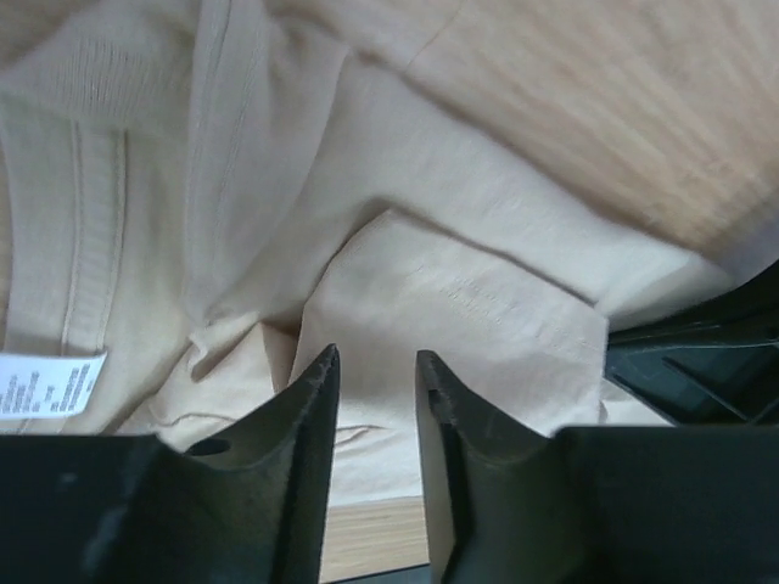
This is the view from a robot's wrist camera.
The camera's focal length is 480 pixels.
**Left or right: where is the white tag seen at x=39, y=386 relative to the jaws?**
My answer: left.

